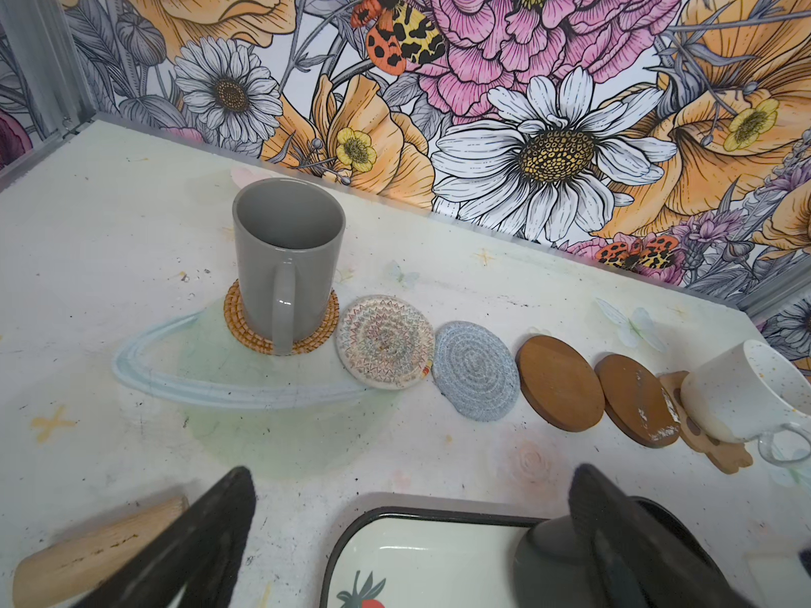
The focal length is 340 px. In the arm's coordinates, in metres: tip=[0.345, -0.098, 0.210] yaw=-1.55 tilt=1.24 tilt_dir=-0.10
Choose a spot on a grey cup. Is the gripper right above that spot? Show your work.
Grey cup: at (285, 258)
Going straight down, the gripper lands at: (322, 575)
Offset right in the image ≈ -0.065 m
Offset up in the image ≈ 0.152 m
Image right, in the arm's axes = (cos(yaw), sin(yaw)) = (cos(-1.55), sin(-1.55)) = (0.021, -1.000)
Image up, in the arm's axes = (-sin(yaw), cos(yaw)) = (1.000, 0.021)
Move = offset right × image right + offset up × image up = -0.065 × (0.021, -1.000) + 0.152 × (1.000, 0.021) = (0.151, 0.068) m
New position = tip + move = (0.345, -0.098) + (0.151, 0.068) = (0.496, -0.030) m
Distance to move = √(0.151² + 0.068²) = 0.166 m
Lined up (within 0.02 m)? 0.166 ≥ 0.02, so no
